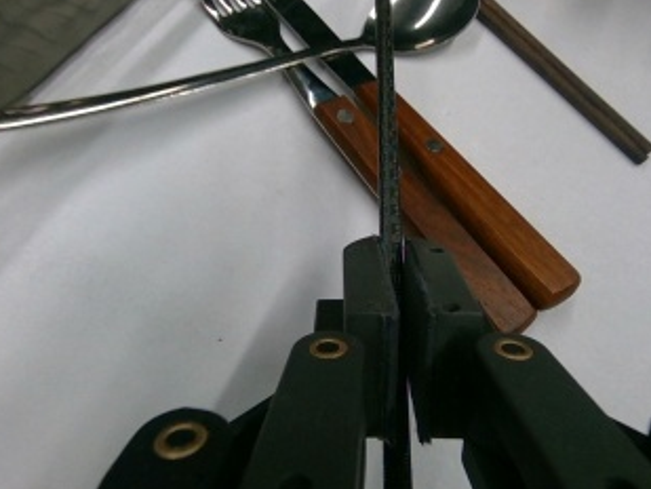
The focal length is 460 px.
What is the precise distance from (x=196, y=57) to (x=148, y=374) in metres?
0.119

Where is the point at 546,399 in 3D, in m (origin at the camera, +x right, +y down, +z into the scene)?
(0.029, 0.020, 0.059)

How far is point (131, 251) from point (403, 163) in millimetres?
88

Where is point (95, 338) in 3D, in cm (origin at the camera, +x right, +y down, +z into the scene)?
(-6.2, 2.5, 12.7)

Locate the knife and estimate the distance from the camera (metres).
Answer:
(496, 220), 0.134 metres

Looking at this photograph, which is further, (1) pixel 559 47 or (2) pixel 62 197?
(1) pixel 559 47

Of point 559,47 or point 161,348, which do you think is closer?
point 161,348

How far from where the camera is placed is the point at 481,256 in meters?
0.131

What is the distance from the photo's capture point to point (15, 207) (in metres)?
0.144

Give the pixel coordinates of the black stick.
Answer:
(386, 121)

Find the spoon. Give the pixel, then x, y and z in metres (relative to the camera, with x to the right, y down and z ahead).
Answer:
[222, 79], at (-0.035, -0.057, 0.160)

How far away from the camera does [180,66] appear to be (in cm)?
17.5

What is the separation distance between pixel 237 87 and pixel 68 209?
2.82 inches

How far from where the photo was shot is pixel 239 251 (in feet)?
0.463

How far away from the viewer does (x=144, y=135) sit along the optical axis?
0.523ft

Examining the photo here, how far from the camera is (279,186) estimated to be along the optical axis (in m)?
0.153

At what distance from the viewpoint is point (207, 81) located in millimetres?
158

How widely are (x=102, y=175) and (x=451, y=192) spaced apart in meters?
0.112

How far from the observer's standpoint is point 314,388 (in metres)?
0.063
